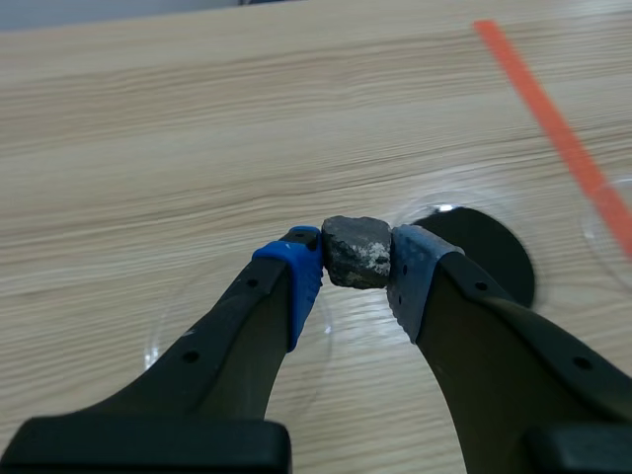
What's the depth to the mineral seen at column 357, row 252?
roughly 12.8 centimetres
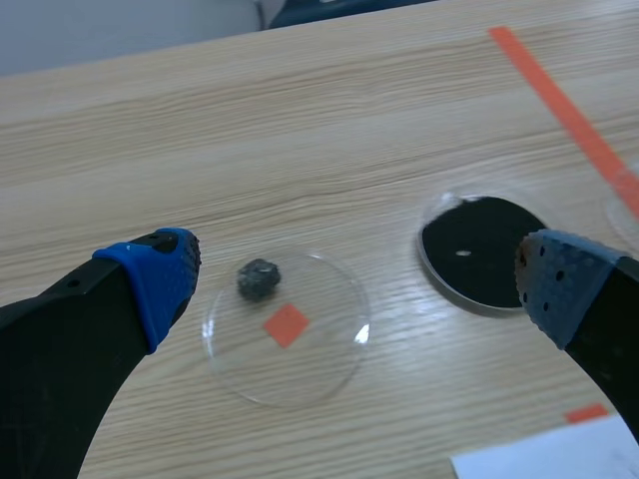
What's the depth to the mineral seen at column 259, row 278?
roughly 21.1 centimetres
